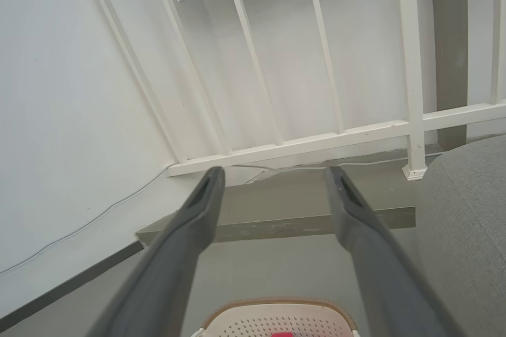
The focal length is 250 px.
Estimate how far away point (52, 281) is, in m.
0.850
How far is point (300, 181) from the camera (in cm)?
93.8
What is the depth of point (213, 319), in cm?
47.4
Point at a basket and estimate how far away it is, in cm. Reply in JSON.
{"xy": [251, 319], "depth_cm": 49.7}
